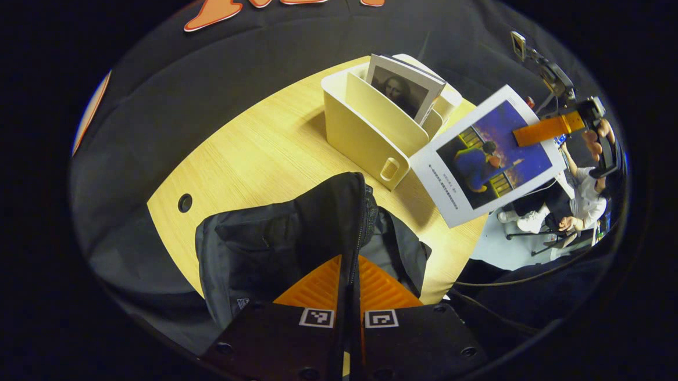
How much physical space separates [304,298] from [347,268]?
41 millimetres

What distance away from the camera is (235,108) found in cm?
46.5

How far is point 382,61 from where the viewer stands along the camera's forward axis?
0.29 metres

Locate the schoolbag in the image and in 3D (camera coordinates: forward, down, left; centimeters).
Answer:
(302, 237), at (34.2, 10.2, 7.1)

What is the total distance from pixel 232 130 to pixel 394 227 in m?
0.57

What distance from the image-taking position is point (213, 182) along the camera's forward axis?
0.45m

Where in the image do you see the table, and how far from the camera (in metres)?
(255,155), 0.476 metres

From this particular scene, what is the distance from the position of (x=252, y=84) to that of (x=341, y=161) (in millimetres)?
393

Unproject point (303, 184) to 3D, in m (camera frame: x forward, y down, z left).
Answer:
(0.444, -0.015, 0.087)

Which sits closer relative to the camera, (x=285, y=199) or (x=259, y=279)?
(x=259, y=279)

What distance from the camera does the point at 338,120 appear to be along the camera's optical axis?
36.9 cm

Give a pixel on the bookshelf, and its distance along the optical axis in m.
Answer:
(378, 132), 0.309 m

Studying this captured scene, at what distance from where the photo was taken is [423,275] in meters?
0.33

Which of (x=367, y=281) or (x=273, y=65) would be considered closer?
(x=367, y=281)

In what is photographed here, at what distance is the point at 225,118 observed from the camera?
1.538 feet

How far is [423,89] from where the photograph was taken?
0.29m

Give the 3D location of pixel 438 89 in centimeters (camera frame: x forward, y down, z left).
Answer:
(26.0, -21.5, -18.3)

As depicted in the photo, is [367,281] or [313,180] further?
[313,180]

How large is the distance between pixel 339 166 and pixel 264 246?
280 millimetres

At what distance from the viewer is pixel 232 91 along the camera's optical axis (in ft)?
1.31
